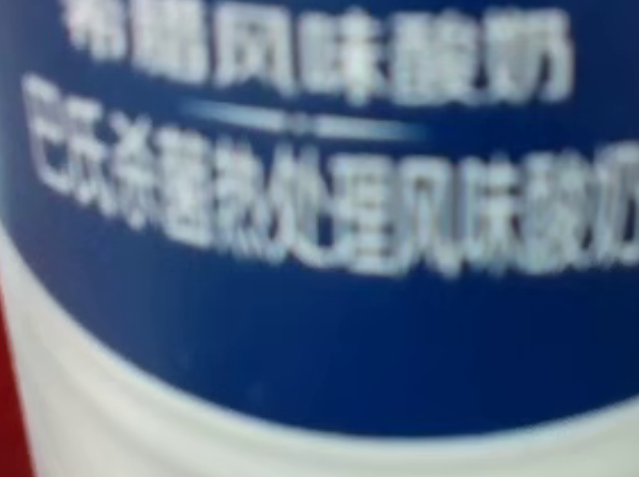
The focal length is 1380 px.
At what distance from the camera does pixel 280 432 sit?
0.063m

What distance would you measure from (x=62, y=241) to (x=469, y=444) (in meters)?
0.021

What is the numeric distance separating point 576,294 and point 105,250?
0.071 feet

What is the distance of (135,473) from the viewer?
0.069m

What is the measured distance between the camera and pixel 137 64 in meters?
0.059

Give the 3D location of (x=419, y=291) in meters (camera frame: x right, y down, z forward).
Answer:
(0.004, 0.002, 0.058)

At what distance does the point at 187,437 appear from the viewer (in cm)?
6.6

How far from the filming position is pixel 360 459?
0.062 m

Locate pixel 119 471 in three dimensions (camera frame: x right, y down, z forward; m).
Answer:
(-0.010, 0.012, 0.070)

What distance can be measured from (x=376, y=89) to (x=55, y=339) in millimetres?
24

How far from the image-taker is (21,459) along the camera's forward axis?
38.2 centimetres

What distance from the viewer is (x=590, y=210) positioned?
0.057 metres

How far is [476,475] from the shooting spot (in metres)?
0.061

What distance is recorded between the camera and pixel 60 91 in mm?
63

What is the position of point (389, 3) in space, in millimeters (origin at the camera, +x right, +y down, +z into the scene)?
(3, -9, 54)
